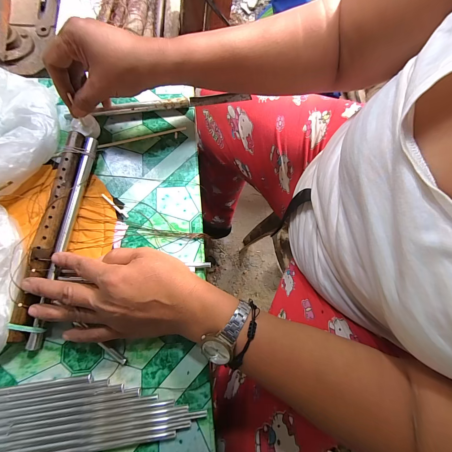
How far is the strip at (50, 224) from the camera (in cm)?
26.2
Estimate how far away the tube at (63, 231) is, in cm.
27.0
